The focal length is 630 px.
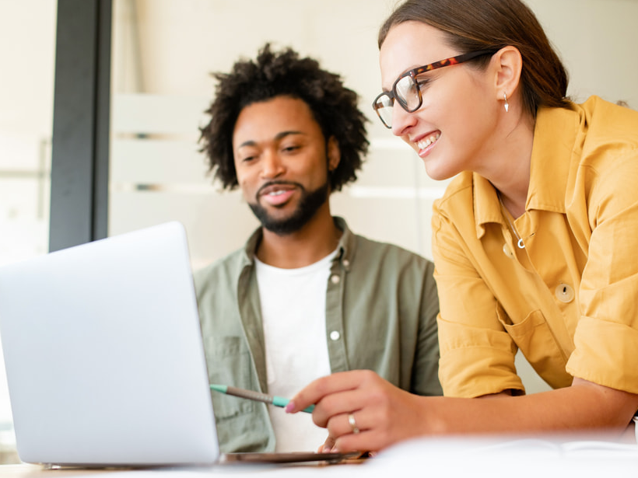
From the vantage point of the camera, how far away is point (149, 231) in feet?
2.51

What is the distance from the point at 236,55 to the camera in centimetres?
216

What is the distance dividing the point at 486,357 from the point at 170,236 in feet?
2.22

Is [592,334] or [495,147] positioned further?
[495,147]

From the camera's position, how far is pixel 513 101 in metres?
1.20

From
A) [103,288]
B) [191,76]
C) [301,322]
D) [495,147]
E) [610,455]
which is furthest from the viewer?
[191,76]

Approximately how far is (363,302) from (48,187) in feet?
3.67

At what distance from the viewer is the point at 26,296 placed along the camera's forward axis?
88cm

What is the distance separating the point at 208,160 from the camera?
6.83 ft

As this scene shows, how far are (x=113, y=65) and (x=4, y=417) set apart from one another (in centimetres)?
117

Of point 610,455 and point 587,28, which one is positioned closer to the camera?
point 610,455

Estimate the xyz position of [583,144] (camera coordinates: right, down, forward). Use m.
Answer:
(0.46, -0.17, 1.11)

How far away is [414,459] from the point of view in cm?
57

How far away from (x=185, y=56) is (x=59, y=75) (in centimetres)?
41

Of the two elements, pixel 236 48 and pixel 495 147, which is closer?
pixel 495 147

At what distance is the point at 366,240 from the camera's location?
1946 mm

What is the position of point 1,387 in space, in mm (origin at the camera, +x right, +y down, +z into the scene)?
(-980, 459, 1959)

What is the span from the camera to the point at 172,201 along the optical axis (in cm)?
207

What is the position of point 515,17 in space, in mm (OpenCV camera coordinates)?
(377, -425, 1214)

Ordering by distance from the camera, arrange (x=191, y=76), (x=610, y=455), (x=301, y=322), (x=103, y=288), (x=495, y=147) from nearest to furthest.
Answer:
(x=610, y=455) < (x=103, y=288) < (x=495, y=147) < (x=301, y=322) < (x=191, y=76)

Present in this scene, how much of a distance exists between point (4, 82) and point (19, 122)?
147 mm

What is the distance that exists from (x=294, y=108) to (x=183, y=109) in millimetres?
388

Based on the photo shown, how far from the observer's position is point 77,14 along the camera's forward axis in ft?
6.91
